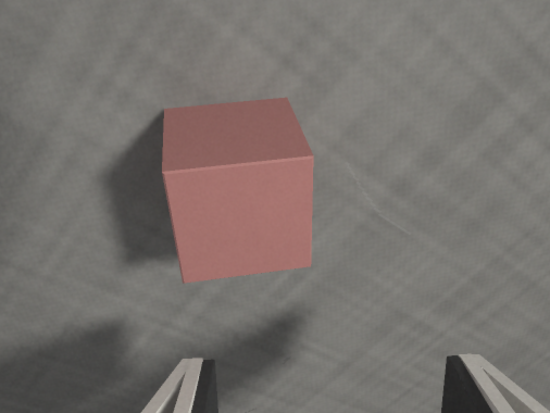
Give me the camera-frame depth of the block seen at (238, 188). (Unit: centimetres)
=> Maybe 9 centimetres.
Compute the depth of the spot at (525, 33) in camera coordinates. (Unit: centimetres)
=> Roughly 11 centimetres from the viewpoint.
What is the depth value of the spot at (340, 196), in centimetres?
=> That's 12 centimetres.
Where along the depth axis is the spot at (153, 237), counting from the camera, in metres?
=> Approximately 0.12 metres.
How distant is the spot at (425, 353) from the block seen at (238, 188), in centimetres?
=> I'd say 11 centimetres.
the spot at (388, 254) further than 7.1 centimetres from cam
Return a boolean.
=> true
